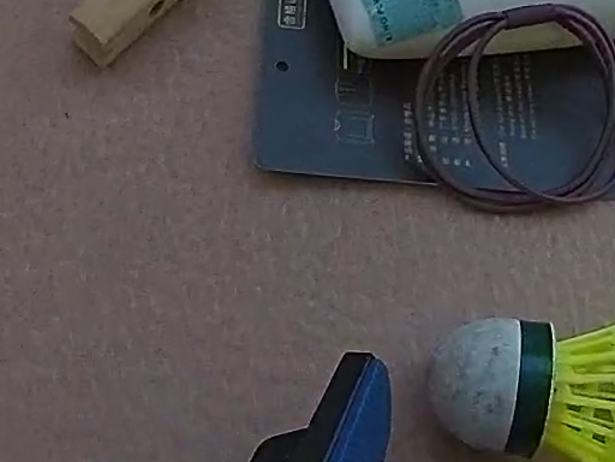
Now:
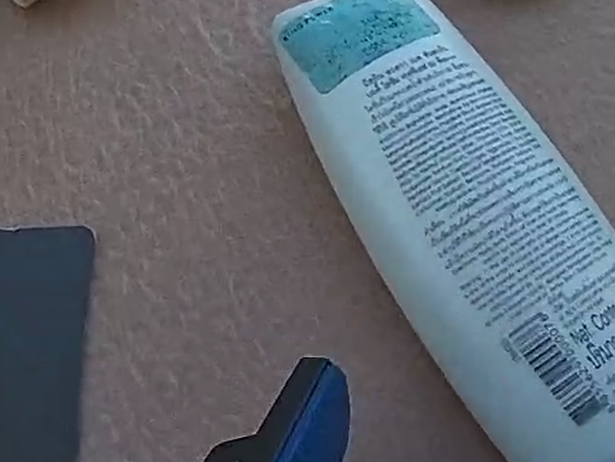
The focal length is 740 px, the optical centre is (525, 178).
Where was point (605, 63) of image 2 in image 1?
out of view
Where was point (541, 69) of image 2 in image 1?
out of view
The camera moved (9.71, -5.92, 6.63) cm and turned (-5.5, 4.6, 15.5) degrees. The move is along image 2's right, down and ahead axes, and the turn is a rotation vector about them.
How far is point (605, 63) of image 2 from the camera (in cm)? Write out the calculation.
Same point in image 1: out of view, so can't triangulate
Depth ≈ 20.0 cm
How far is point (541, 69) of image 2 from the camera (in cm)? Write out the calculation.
Same point in image 1: out of view, so can't triangulate
Depth ≈ 19.0 cm
